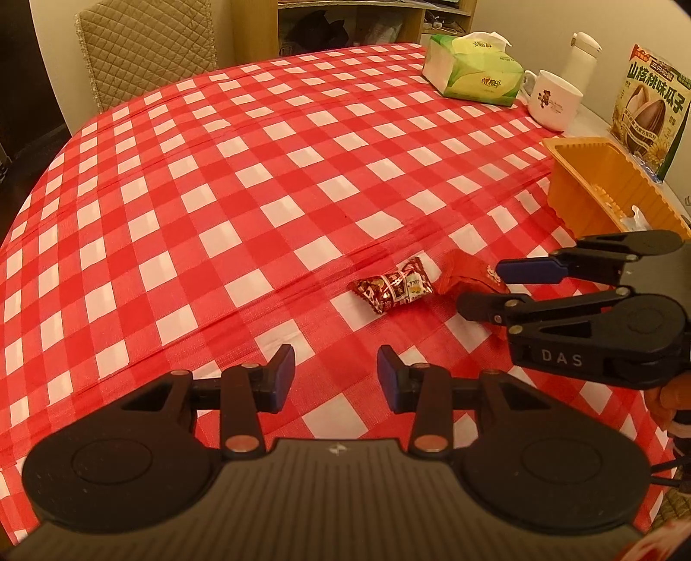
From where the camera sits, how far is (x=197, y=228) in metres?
0.24

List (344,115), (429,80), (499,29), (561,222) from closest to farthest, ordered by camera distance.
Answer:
(561,222) < (344,115) < (429,80) < (499,29)

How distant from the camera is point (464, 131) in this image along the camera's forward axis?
0.36 meters

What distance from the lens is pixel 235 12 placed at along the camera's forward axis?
2.779 ft

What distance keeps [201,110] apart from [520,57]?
49.34 inches

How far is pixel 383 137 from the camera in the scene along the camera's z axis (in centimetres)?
32.8

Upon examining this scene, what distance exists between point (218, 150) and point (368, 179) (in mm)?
157

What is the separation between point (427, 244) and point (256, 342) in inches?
5.70

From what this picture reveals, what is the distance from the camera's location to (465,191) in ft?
0.93

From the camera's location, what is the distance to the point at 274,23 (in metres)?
0.70

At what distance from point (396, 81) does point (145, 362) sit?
1.586ft

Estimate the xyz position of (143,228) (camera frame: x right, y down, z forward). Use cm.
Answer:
(-16.7, -3.9, 23.9)

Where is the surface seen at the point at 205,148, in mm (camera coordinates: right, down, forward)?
(-138, -131, 302)

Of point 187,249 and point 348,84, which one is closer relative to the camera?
point 187,249

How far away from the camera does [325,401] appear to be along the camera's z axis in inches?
6.88

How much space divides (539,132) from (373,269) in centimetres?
39.3

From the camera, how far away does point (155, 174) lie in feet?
0.91

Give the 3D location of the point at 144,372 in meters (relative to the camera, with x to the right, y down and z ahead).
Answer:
(-0.123, 0.064, 0.172)

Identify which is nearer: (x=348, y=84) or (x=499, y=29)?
(x=348, y=84)

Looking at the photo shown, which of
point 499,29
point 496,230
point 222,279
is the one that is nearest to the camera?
point 222,279

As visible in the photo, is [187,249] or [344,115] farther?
[344,115]

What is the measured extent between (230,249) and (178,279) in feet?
0.15

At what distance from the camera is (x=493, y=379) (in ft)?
0.28
